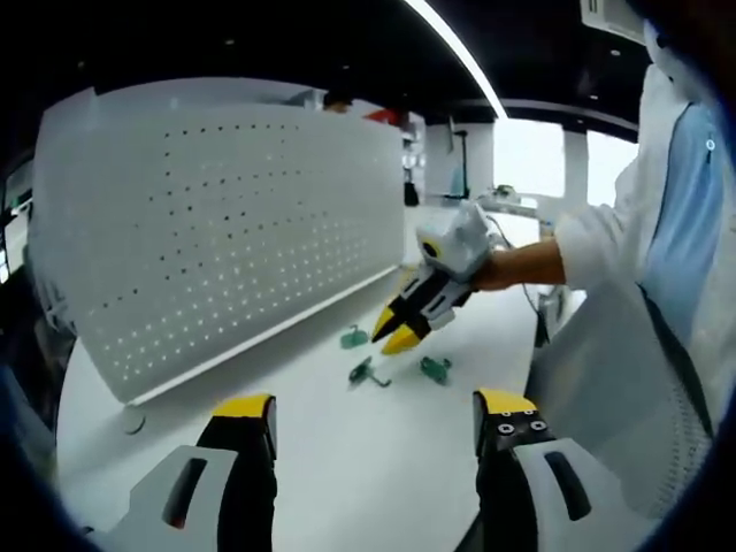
Q1. What's the distance between the spot at pixel [250, 131] and the spot at pixel [209, 185]? (in cm) Number only.
A1. 9.7

Q2. What's the distance between the spot at pixel [332, 404] and the spot at pixel [419, 158]? (in cm) Number only.
A2. 505.1

Q3. What's the distance between the spot at pixel [197, 344] and the spot at pixel [438, 182]? (in cm) Number only.
A3. 547.8

Q4. How far back from the spot at pixel [538, 372] is the spot at pixel [438, 182] along the optical axis? (in cm) Number only.
A4. 467.9

Q5. So is the spot at pixel [419, 158] further from the camera than 1000cm, would you say? True or false?
A5. false

Q6. Estimate depth: the spot at pixel [209, 185]. (in cm) Number only.
A6. 25.0

Q7. How far away from the viewer does the spot at pixel [197, 344] sit? (in cm) Number only.
A7. 27.8

Q8. Report the depth value at the spot at pixel [250, 131]. (in cm) Number only.
A8. 26.7

